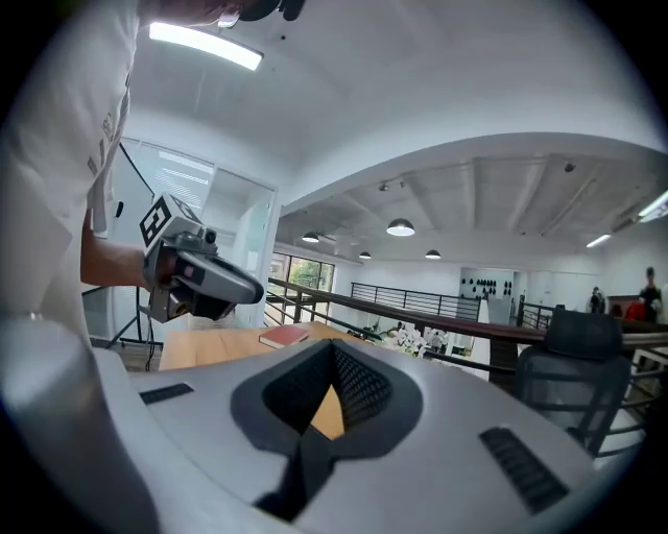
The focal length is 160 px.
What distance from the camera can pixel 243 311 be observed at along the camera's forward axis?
2.353 meters

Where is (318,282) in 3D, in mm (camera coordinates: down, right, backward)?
(828, -756, -7017)

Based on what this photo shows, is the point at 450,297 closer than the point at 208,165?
No

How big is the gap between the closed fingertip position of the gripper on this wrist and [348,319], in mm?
6952

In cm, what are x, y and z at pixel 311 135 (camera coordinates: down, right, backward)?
(-234.6, -43.8, -237.9)

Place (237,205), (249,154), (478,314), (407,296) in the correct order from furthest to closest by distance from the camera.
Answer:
(407,296) > (478,314) > (237,205) > (249,154)

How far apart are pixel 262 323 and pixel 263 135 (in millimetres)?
3065

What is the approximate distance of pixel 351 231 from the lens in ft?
21.456

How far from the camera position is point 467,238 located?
4.953 m

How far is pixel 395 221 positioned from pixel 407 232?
1.024ft

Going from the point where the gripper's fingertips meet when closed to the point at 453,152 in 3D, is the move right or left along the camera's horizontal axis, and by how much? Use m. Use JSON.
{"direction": "right", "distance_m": 0.882}

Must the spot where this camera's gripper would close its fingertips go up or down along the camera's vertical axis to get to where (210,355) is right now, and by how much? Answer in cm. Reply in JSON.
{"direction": "down", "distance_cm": 31.5}

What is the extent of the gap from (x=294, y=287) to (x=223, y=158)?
6.833 ft

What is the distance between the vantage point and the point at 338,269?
7.196 m

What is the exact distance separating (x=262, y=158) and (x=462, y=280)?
7.659m

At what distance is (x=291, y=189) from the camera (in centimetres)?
238.2

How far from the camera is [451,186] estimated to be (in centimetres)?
313.8

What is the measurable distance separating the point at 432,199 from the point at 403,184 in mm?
1619

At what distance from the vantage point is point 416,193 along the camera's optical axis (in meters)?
3.797

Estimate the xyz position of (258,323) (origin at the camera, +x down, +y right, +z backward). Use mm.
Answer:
(907, -1165, -2150)

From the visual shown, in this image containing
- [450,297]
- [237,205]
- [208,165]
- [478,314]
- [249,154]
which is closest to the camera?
[208,165]

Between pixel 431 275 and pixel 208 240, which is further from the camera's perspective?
pixel 431 275

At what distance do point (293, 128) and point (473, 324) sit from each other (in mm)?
3500

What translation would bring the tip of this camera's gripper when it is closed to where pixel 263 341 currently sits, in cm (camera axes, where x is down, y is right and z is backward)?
(34.1, -35.7, -60.1)

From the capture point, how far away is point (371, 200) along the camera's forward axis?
453.7 centimetres

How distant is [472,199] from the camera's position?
3306 mm

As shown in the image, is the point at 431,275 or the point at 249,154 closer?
the point at 249,154
